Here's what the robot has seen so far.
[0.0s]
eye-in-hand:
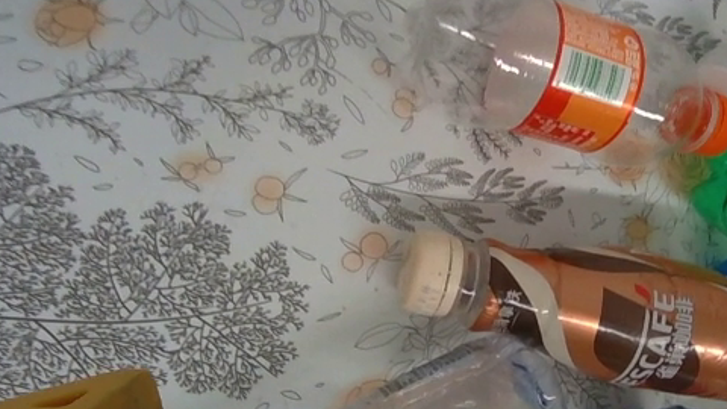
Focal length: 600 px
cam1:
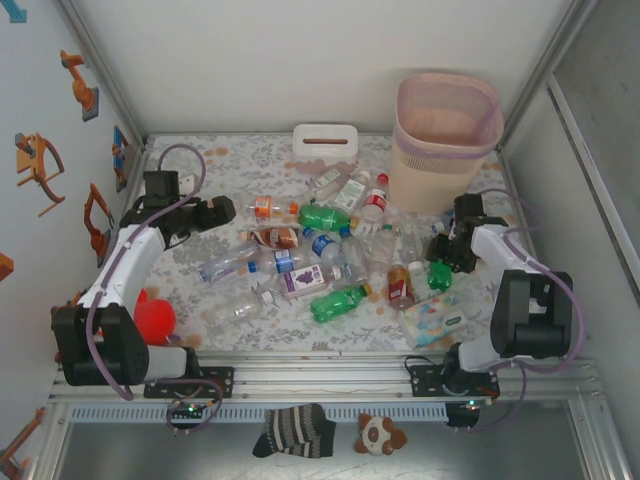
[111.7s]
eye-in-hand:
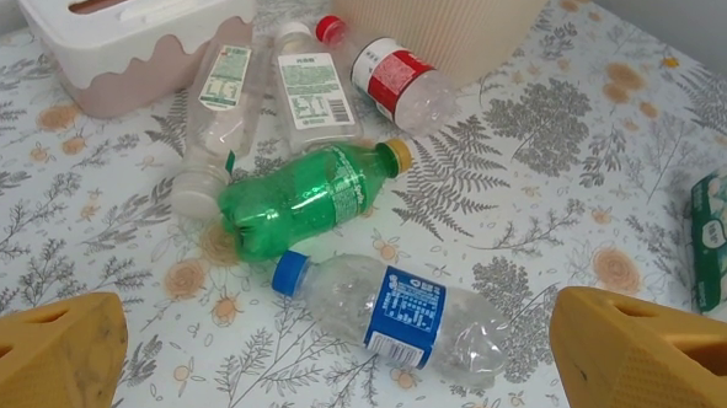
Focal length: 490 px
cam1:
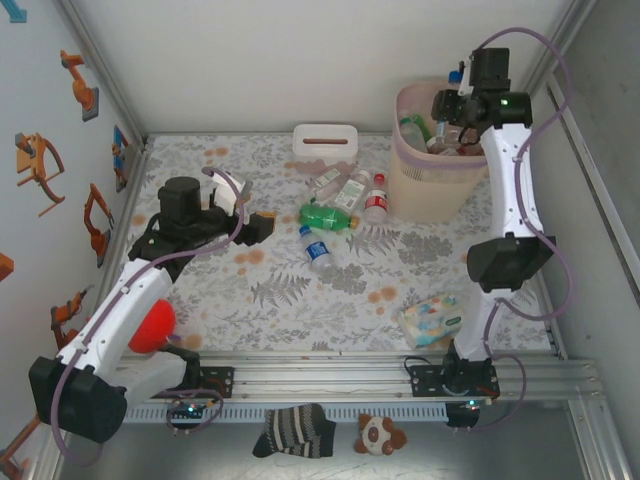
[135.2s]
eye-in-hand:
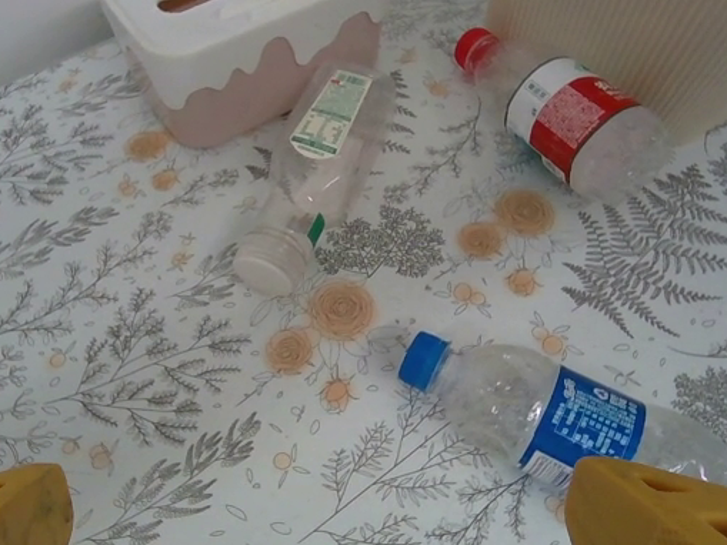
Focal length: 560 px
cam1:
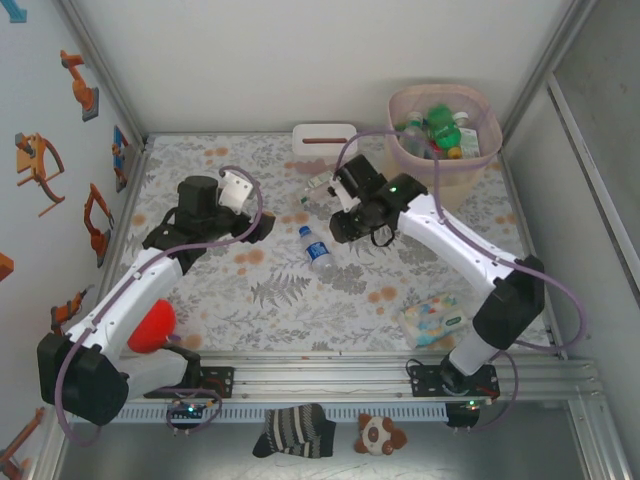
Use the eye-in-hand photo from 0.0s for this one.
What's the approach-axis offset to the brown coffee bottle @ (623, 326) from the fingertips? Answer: 11.2 centimetres along the approach axis.
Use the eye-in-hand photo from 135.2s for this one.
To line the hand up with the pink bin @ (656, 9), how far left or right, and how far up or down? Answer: Move 20.4 centimetres to the right and 7.6 centimetres up.
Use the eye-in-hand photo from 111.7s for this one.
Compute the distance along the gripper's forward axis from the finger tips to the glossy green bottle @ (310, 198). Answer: Approx. 22.7 centimetres.
